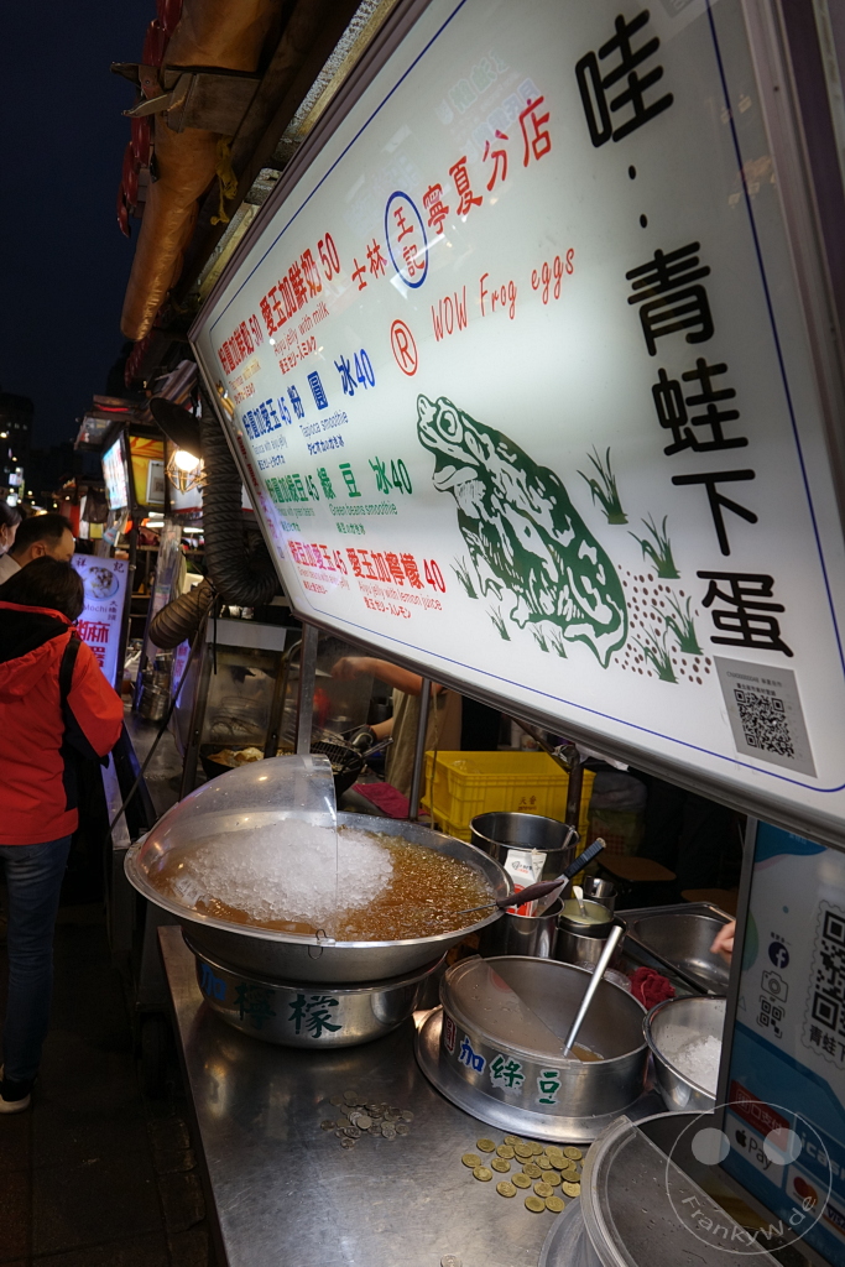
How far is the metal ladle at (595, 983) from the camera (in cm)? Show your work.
Opposite edges: (619, 925), (563, 1054)
Real size: about 26.9 cm
Size in pixels = sqrt((619 - 563)^2 + (1054 - 925)^2) = 141 px
Focal length: about 850 px
Distance = focal length * real size / size in pixels = 850 * 26.9 / 141 = 162.2 cm
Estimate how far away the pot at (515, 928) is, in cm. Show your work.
Opposite edges: (477, 932), (556, 932)
Real size: about 17.5 cm
Size in pixels = 556 - 477 = 79 px
Distance = focal length * real size / size in pixels = 850 * 17.5 / 79 = 188.3 cm
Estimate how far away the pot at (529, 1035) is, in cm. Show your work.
Opposite edges: (440, 1041), (646, 1041)
Real size: about 37.1 cm
Size in pixels = 646 - 440 = 206 px
Distance = focal length * real size / size in pixels = 850 * 37.1 / 206 = 153.1 cm
